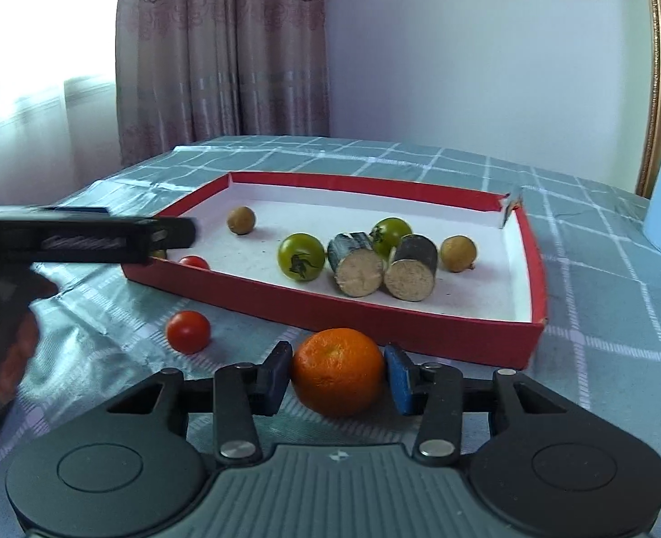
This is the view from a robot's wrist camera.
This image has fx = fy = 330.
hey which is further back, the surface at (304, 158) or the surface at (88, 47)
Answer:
the surface at (88, 47)
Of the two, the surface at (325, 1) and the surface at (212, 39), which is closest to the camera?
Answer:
the surface at (212, 39)
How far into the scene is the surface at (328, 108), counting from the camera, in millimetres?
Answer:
1353 millimeters
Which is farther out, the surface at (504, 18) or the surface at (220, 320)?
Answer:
the surface at (504, 18)
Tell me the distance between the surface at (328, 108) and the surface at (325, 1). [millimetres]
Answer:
498 millimeters
